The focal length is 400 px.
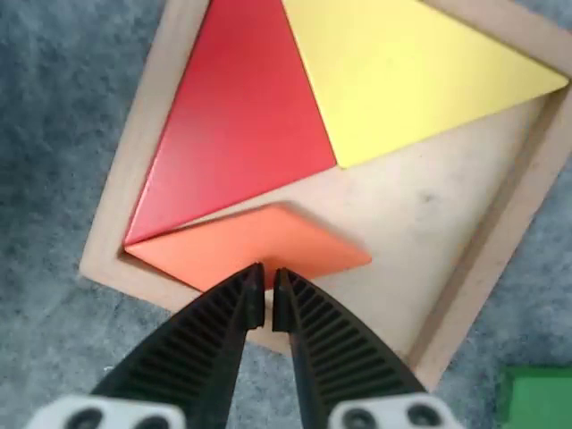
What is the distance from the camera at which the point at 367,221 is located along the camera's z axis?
132mm

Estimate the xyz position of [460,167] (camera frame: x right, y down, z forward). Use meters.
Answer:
(0.056, -0.013, 0.128)

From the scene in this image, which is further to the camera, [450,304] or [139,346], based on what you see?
[450,304]

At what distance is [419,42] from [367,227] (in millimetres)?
57

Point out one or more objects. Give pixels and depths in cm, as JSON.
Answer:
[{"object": "yellow triangle", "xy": [401, 72], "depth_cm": 11.5}, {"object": "red triangle", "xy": [241, 135], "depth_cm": 11.8}]

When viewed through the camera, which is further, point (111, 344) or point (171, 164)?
point (111, 344)

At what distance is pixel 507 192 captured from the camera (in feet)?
0.414

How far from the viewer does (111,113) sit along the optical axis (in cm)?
12.4

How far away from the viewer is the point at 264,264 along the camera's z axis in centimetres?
12.9

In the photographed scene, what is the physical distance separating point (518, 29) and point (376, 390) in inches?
4.07

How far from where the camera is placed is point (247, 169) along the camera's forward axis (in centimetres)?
12.0

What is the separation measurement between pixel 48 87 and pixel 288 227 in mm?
83

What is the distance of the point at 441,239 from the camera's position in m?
0.133

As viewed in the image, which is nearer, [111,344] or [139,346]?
[139,346]

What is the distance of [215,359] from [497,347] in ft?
0.357

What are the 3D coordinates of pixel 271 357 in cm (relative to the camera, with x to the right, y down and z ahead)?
(-0.4, 5.2, 14.3)

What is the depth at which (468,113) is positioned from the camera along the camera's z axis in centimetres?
11.8

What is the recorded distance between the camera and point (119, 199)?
0.121 metres
